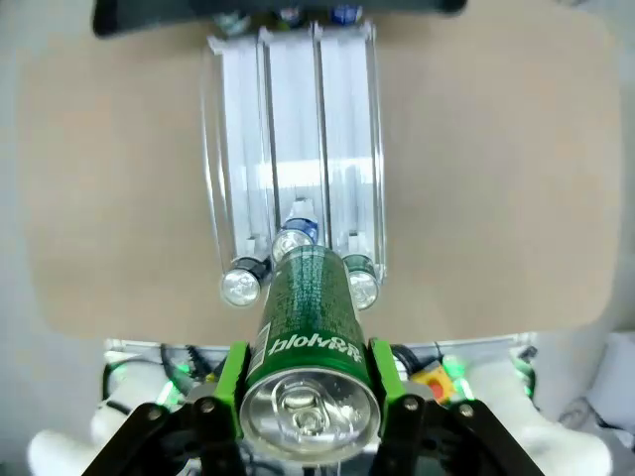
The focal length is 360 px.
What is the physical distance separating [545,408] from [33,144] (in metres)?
2.419

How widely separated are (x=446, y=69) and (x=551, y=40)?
216 mm

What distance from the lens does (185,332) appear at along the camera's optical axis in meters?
0.609

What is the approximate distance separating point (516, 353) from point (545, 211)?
38.0cm

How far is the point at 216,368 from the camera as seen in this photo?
78.2 centimetres

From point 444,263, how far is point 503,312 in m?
0.152

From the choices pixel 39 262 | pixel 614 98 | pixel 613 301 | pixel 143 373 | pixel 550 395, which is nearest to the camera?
pixel 614 98

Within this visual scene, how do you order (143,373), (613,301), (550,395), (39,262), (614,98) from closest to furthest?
(614,98)
(39,262)
(143,373)
(613,301)
(550,395)

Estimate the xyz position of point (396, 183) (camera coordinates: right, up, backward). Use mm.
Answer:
(116, 93, -525)

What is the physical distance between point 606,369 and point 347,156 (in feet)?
6.610

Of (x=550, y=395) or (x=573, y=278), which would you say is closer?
(x=573, y=278)

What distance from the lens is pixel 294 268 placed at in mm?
188

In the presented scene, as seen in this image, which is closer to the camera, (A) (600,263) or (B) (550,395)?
(A) (600,263)

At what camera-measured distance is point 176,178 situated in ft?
1.775

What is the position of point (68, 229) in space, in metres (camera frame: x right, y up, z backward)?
(-0.475, 0.033, -0.576)

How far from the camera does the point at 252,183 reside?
20.82 inches

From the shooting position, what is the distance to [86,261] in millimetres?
590

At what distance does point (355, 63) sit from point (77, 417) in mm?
2482

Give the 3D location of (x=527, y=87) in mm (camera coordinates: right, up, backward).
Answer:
(334, 254, -473)

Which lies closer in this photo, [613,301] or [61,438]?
[61,438]

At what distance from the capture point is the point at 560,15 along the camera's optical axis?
0.431 metres

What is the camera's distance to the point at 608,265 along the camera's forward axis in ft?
1.754

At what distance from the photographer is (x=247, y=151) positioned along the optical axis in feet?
1.697
